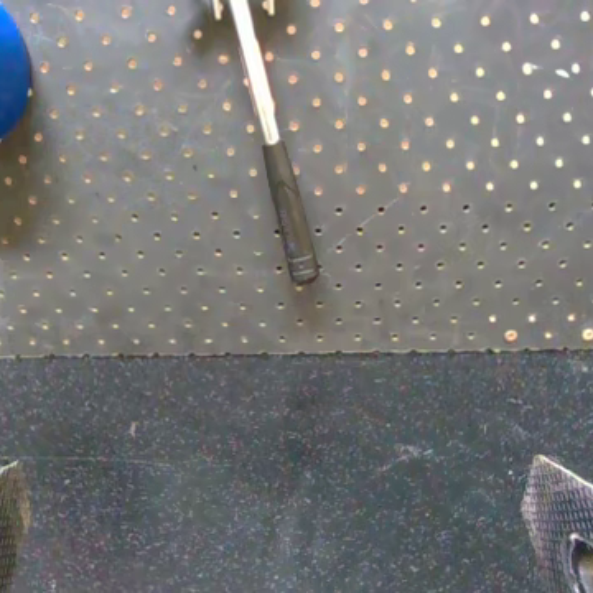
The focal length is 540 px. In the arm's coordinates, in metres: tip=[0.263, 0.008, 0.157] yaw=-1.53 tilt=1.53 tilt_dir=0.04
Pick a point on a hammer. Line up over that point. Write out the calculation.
Hammer: at (272, 134)
Spot straight below the gripper: below the picture
Error right in the picture ~ -0.006 m
Error up in the picture ~ 0.242 m
Picture right, in the arm's axes = (cos(yaw), sin(yaw)) = (cos(-1.53), sin(-1.53)) = (0.041, -0.999)
Picture up, in the arm's axes = (-sin(yaw), cos(yaw)) = (0.999, 0.041)
Move = error right * picture right + error up * picture up = -0.006 * (0.041, -0.999) + 0.242 * (0.999, 0.041) = (0.242, 0.016) m
New position = tip + move = (0.263, 0.008) + (0.242, 0.016) = (0.505, 0.024) m
Distance to move = sqrt(0.242**2 + 0.016**2) = 0.243 m
Already lined up (within 0.02 m)? 0.243 >= 0.02, so no
